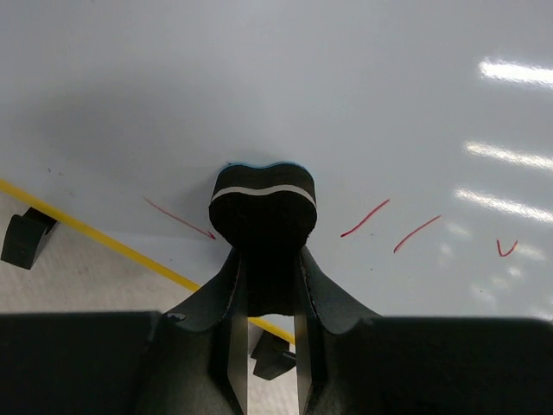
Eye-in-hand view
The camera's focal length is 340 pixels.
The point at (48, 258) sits 0.18 m from the camera.
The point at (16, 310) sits 0.17 m from the camera.
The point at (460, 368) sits 0.03 m from the camera.
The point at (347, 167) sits 0.14 m from the camera.
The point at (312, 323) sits 0.07 m from the camera.
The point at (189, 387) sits 0.03 m from the camera.
